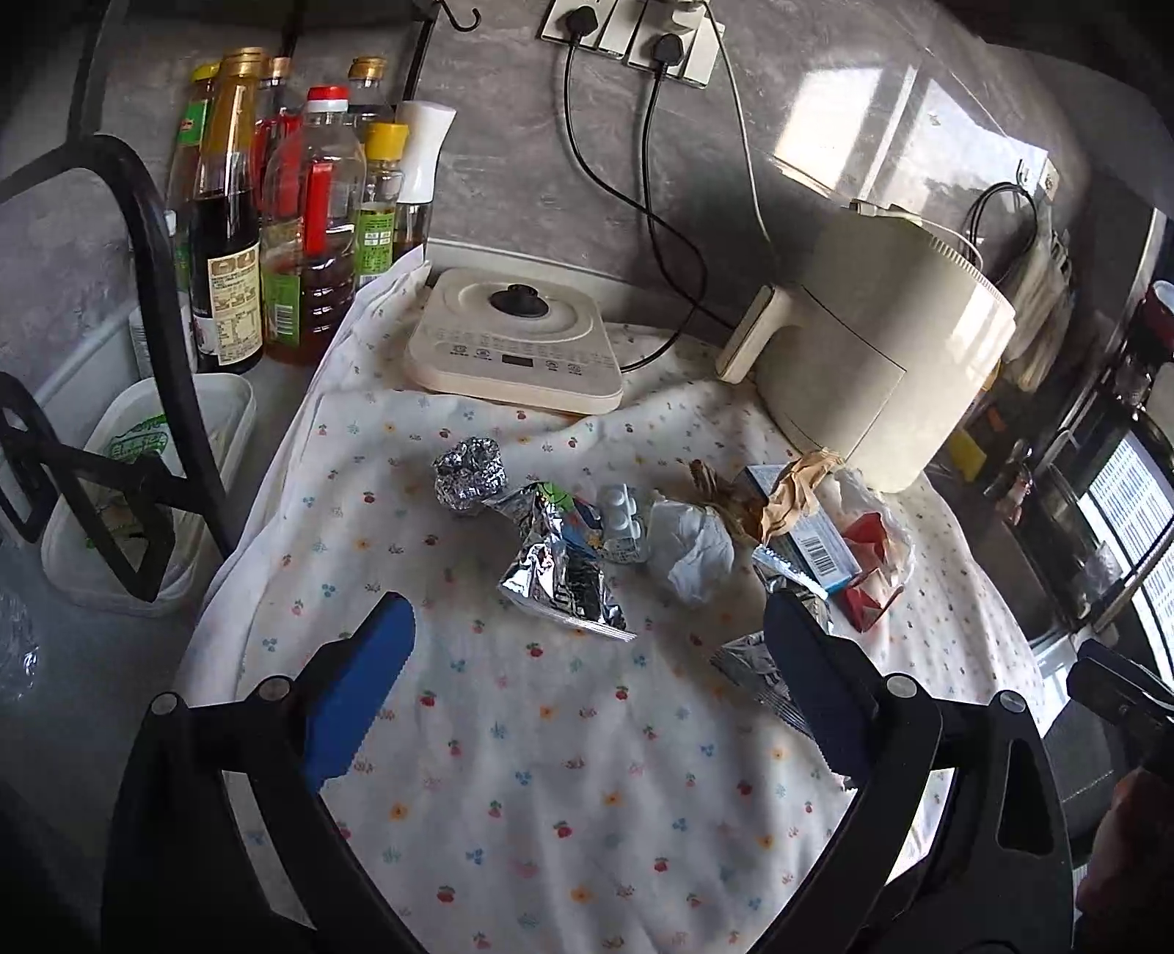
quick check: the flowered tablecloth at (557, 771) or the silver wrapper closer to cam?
the flowered tablecloth
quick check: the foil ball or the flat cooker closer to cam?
the foil ball
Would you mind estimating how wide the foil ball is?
around 3.9 cm
